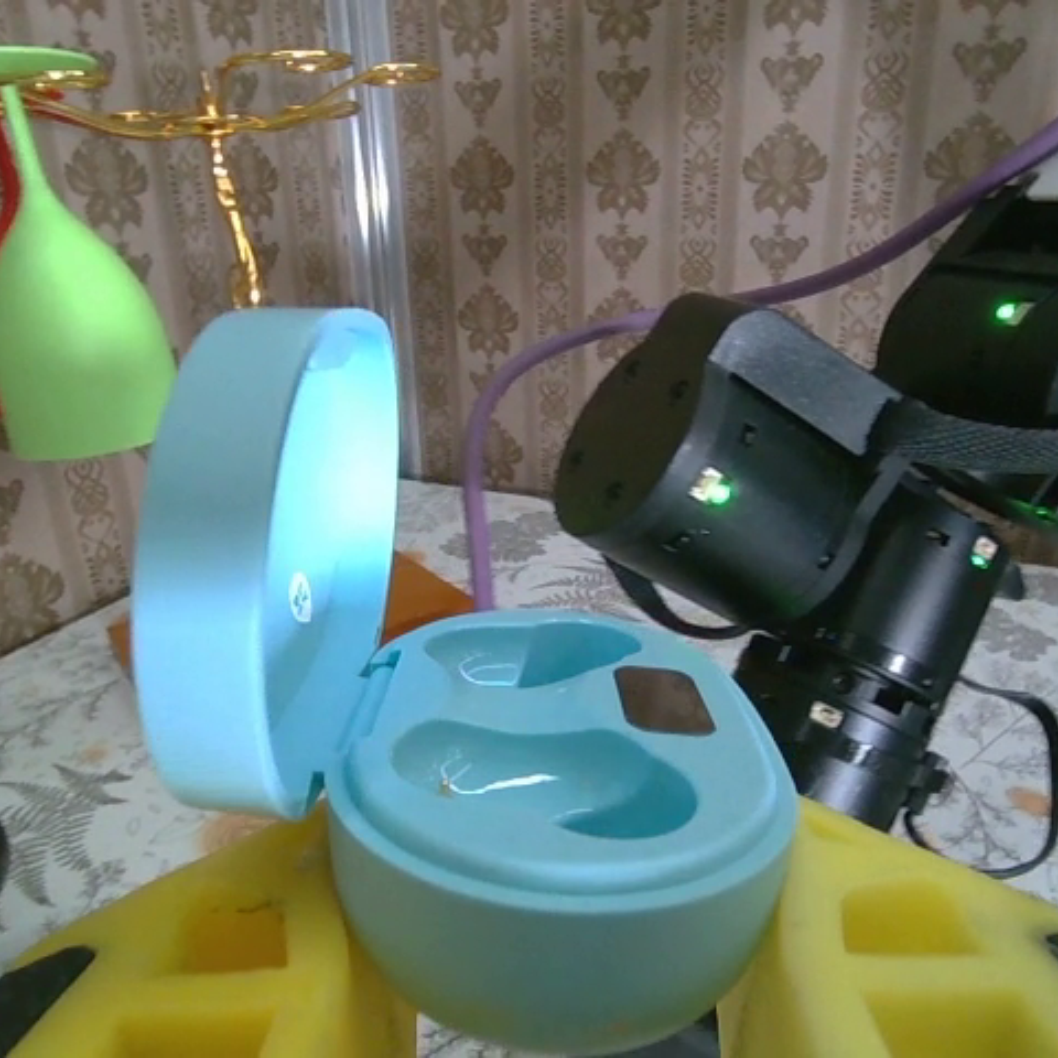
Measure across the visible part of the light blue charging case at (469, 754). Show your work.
Actual span: about 5.6 cm
Opposite edges: (159, 436), (713, 1004)
Span in the image = sqrt((713 - 159)^2 + (1004 - 436)^2) = 793 px
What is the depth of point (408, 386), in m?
0.92
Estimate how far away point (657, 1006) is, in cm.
6.0
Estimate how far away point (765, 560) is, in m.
0.20
